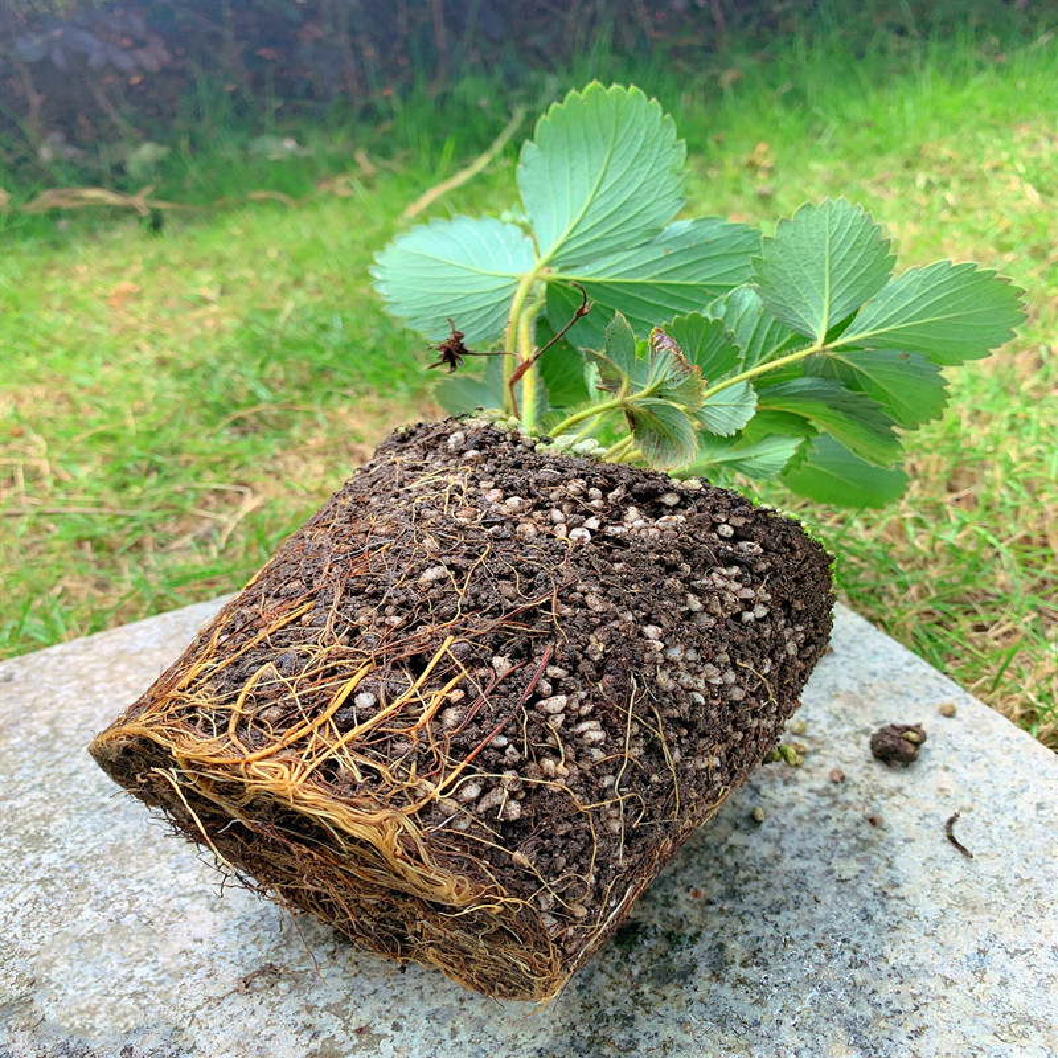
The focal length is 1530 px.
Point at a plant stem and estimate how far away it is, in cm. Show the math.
Location: (516, 335)
Edge pixels: (505, 411), (528, 271)
Size in pixels = √((528 - 505)² + (411 - 271)²) = 142 px
Physical size ≈ 2.8 cm
Distance from the camera = focal length × physical size / size in pixels = 1530 × 2.8 / 142 = 30.2 cm
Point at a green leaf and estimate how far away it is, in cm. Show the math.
Location: (656, 275)
Edge pixels: (548, 315), (759, 241)
Size in pixels = √((759 - 548)² + (315 - 241)²) = 224 px
Physical size ≈ 4.4 cm
Distance from the camera = focal length × physical size / size in pixels = 1530 × 4.4 / 224 = 30.1 cm
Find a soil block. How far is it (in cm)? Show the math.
Location: (482, 700)
Edge pixels: (164, 811), (825, 573)
Size in pixels = √((825 - 164)² + (811 - 573)²) = 703 px
Physical size ≈ 11.4 cm
Distance from the camera = focal length × physical size / size in pixels = 1530 × 11.4 / 703 = 24.8 cm
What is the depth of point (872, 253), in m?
0.274
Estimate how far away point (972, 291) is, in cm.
27.3
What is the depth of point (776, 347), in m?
0.290
